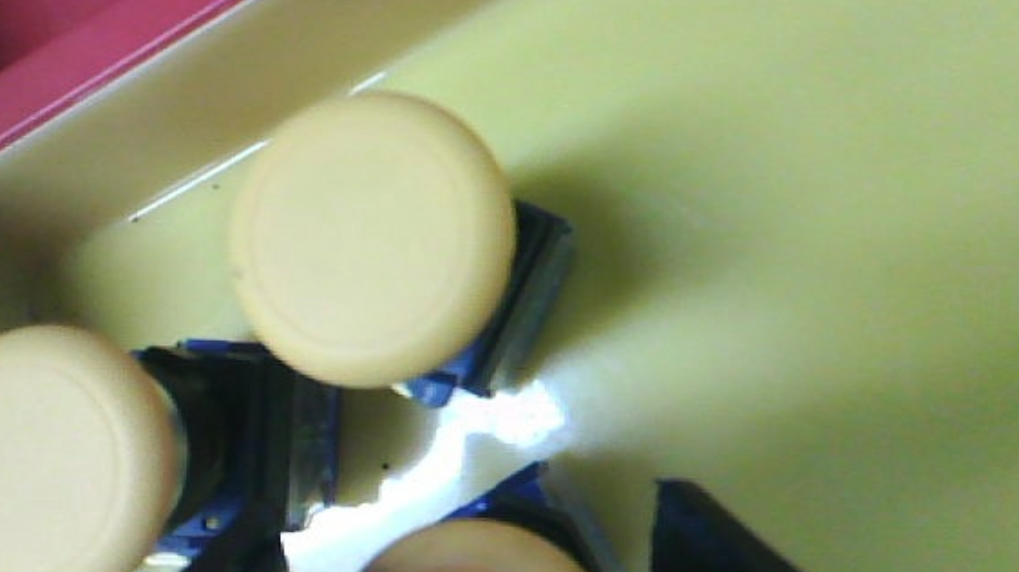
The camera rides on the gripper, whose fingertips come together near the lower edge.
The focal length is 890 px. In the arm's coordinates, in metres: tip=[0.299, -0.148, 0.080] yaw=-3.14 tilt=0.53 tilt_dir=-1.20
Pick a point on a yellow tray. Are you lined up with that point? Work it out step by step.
Yellow tray: at (775, 107)
Going straight down, the gripper lands at: (483, 562)
Gap right in the image: about 0.048 m
Gap up in the image: about 0.079 m
Image right, in the arm's axes = (cos(yaw), sin(yaw)) = (cos(-3.14), sin(-3.14)) = (-1.000, -0.002)
Image up, in the arm's axes = (-sin(yaw), cos(yaw)) = (0.002, -1.000)
Move = gap right * image right + gap up * image up = 0.048 * (-1.000, -0.002) + 0.079 * (0.002, -1.000) = (-0.048, -0.079) m
Goal = tip + move = (0.299, -0.148) + (-0.048, -0.079) = (0.251, -0.227) m
Distance to move = sqrt((-0.048)^2 + (-0.079)^2) = 0.092 m
Lined up (within 0.02 m)? 0.092 >= 0.02, so no
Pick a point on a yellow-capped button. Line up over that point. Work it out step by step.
Yellow-capped button: at (371, 234)
Going straight down, the gripper lands at: (483, 562)
Gap right in the image: about -0.010 m
Gap up in the image: about 0.041 m
Image right, in the arm's axes = (cos(yaw), sin(yaw)) = (cos(-3.14), sin(-3.14)) = (-1.000, -0.002)
Image up, in the arm's axes = (-sin(yaw), cos(yaw)) = (0.002, -1.000)
Move = gap right * image right + gap up * image up = -0.010 * (-1.000, -0.002) + 0.041 * (0.002, -1.000) = (0.010, -0.041) m
Goal = tip + move = (0.299, -0.148) + (0.010, -0.041) = (0.309, -0.189) m
Distance to move = sqrt(0.010^2 + (-0.041)^2) = 0.042 m
Already lined up (within 0.02 m)? 0.042 >= 0.02, so no
